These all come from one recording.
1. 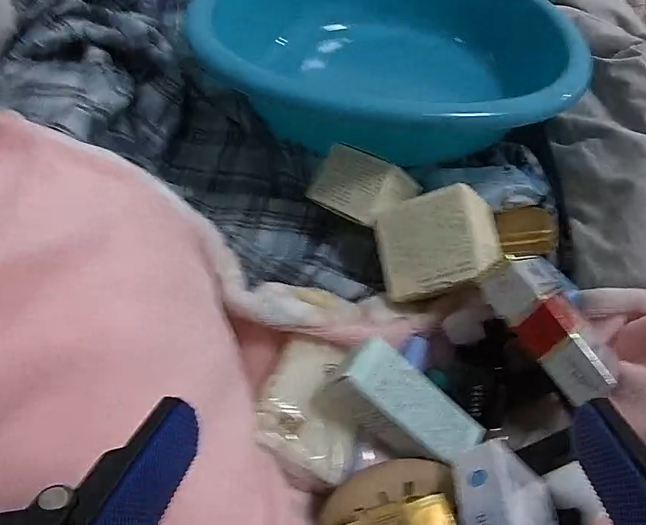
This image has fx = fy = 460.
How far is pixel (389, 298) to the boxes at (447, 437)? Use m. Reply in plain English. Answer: Just about 0.097 m.
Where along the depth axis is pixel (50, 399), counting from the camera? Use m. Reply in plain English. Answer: It's roughly 0.136 m from the lens.
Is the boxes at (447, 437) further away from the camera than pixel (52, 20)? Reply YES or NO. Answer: NO.
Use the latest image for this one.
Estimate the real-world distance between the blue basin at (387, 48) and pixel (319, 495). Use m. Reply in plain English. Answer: Somewhere around 0.432 m.
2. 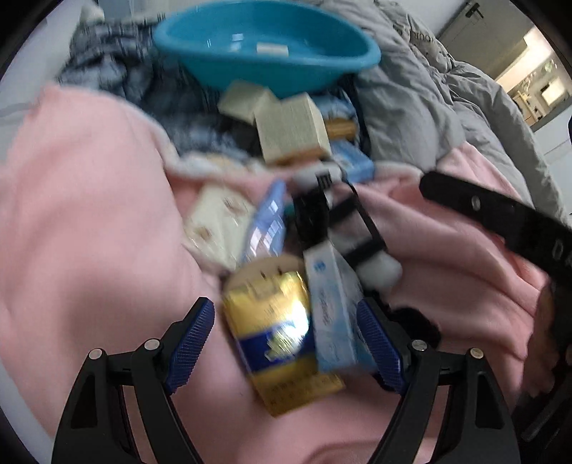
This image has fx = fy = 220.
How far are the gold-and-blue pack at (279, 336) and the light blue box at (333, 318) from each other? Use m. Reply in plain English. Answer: It's about 0.033 m.
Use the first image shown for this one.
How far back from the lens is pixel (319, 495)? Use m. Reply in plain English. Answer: 0.213 m from the camera.
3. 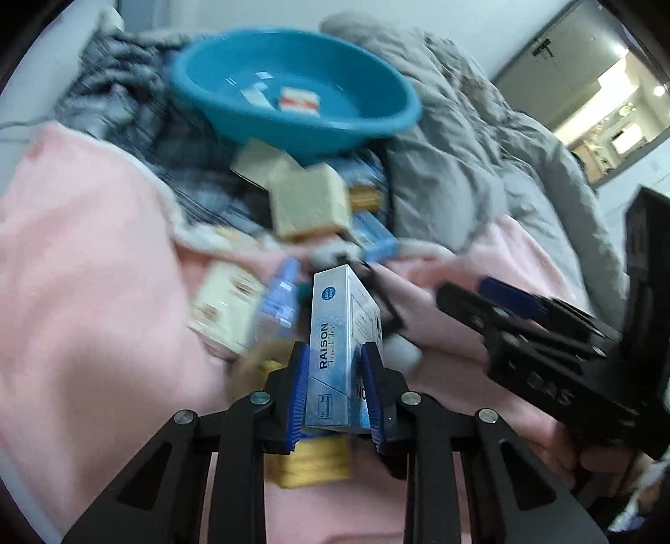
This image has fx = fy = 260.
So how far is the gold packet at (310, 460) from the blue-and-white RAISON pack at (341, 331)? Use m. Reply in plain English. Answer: Around 0.090 m.
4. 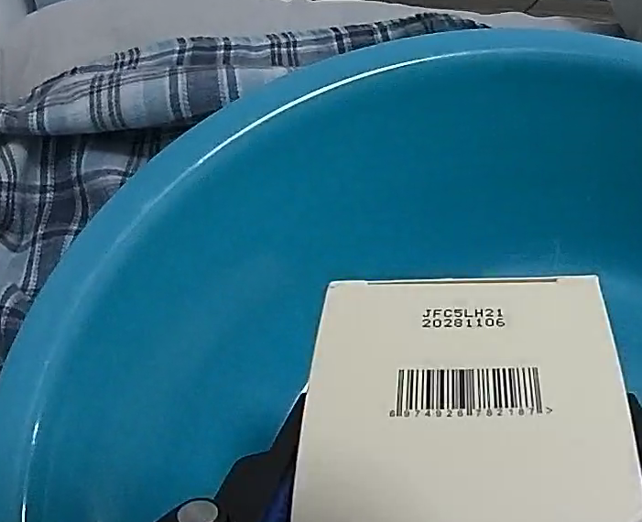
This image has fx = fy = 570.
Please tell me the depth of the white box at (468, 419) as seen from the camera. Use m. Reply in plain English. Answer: 0.090 m or so.
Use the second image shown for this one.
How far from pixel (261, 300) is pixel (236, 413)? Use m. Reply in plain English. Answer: That's roughly 0.078 m.
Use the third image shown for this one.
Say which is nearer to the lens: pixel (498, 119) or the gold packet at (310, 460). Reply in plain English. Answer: Pretty sure it's the gold packet at (310, 460).
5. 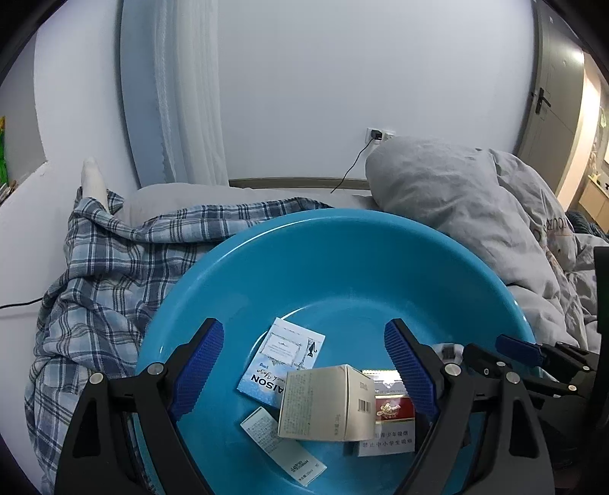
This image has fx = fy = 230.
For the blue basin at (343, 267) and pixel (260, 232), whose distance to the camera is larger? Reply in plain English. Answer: Probably the blue basin at (343, 267).
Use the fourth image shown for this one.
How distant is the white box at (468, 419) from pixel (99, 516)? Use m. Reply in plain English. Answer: ~0.113 m
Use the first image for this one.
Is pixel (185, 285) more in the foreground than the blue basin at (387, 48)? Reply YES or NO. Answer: YES.
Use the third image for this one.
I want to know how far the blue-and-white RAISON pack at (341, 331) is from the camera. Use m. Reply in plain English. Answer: The camera is 0.122 m from the blue-and-white RAISON pack at (341, 331).
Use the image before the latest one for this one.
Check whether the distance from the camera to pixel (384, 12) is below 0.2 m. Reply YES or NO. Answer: NO.
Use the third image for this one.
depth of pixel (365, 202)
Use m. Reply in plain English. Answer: 0.284 m, roughly.
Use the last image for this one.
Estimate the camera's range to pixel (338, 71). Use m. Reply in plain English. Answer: It's about 0.860 m away.
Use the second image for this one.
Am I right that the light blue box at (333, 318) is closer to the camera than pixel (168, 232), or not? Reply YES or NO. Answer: YES.
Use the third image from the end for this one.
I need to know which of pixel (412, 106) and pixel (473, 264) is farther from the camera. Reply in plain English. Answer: Pixel (412, 106) sits farther back.
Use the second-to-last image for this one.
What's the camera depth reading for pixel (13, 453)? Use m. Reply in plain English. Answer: 0.129 m.
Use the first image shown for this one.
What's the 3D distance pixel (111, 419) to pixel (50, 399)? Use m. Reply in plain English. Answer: roughly 0.024 m
